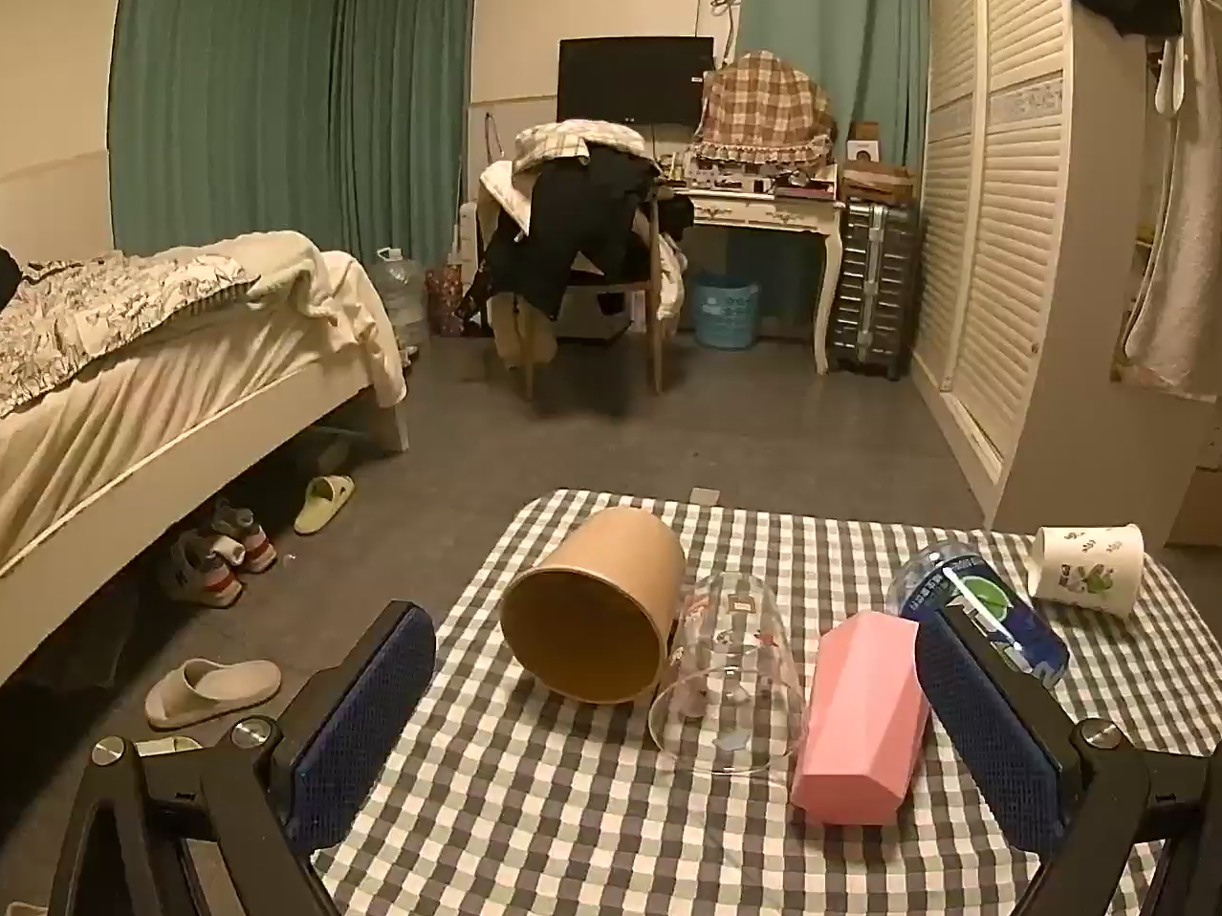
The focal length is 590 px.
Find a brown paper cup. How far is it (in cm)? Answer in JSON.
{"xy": [586, 621], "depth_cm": 33.6}
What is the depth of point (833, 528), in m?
0.462
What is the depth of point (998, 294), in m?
1.514
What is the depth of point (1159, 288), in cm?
96.3
